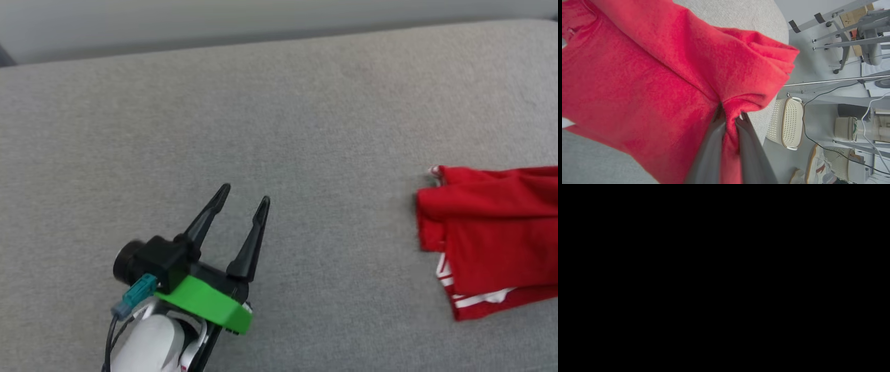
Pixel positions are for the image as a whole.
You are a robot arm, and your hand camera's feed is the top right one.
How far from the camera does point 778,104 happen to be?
1083 mm

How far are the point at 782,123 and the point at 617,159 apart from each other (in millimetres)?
1070

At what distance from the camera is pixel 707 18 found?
191mm

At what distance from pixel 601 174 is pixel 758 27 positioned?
336mm

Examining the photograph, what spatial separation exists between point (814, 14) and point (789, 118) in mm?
852

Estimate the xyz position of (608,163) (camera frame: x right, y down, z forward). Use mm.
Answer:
(-135, 82, 136)

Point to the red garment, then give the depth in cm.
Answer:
(651, 77), 11.3 cm

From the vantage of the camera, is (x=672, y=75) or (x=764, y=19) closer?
(x=672, y=75)

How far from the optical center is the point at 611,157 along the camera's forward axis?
138mm

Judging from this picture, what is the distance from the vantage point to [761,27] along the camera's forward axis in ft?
0.871

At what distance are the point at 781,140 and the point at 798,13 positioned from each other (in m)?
0.861

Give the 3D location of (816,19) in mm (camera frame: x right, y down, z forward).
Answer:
(363, -287, 485)

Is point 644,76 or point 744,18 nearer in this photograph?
point 644,76

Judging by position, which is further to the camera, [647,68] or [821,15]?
[821,15]

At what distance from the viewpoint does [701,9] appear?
0.187 metres

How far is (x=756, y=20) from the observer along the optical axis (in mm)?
258

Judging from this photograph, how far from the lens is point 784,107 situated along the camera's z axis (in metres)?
1.039

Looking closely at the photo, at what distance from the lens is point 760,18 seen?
26.5cm
